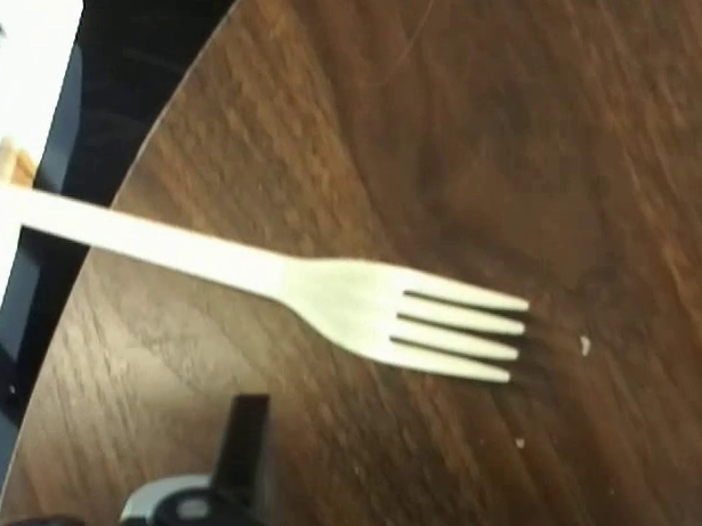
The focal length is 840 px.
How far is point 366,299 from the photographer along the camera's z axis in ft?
0.699

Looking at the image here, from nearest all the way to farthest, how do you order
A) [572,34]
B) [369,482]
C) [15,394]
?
[369,482] < [572,34] < [15,394]

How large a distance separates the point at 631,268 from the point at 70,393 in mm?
148

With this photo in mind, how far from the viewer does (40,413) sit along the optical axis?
8.41 inches

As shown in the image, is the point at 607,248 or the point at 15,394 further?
the point at 15,394

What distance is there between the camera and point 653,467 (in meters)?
0.205

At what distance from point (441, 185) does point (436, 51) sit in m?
0.036

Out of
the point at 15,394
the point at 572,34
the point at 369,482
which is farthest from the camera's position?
the point at 15,394

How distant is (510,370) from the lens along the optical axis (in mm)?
211

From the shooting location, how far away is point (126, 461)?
21.0 cm

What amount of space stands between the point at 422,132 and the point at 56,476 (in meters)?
0.129

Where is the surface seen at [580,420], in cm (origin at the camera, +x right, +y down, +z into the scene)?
(5.7, 4.0, 20.8)

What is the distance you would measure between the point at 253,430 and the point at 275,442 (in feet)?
0.243

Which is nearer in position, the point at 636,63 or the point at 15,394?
the point at 636,63

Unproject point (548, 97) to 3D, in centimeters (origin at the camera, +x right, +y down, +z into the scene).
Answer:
(5.2, -4.3, 22.3)

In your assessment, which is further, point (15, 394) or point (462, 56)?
point (15, 394)

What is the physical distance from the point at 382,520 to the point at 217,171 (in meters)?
0.100

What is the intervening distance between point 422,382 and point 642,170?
7.9 centimetres

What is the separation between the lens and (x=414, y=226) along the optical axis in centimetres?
21.8

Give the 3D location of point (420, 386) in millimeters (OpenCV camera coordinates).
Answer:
(18, 31, 210)

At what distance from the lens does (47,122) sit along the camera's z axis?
496mm

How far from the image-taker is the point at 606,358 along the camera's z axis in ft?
0.690

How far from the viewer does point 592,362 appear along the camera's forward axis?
21.0 cm
